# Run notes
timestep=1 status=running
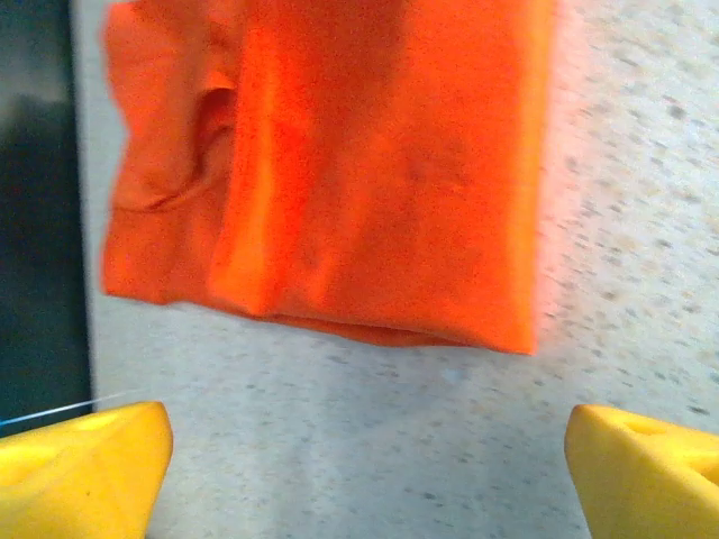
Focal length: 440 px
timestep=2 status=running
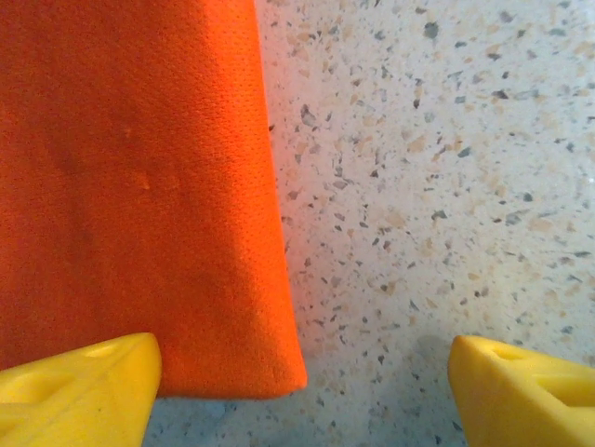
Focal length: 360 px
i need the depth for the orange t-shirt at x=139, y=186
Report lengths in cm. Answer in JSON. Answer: {"value_cm": 9.5}
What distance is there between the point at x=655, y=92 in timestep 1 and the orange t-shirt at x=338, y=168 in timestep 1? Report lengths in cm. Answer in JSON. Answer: {"value_cm": 13.1}
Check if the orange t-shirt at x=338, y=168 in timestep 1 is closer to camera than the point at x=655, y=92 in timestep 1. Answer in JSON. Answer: {"value": false}
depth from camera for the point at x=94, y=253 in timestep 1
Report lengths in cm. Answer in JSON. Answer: {"value_cm": 45.1}
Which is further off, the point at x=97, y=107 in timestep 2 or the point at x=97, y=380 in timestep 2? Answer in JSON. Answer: {"value": "point at x=97, y=107 in timestep 2"}
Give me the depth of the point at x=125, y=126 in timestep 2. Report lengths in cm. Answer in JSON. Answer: {"value_cm": 9.1}
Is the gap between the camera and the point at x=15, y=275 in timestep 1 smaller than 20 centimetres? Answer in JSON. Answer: {"value": false}
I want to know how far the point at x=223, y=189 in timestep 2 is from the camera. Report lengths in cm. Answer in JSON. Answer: {"value_cm": 8.9}
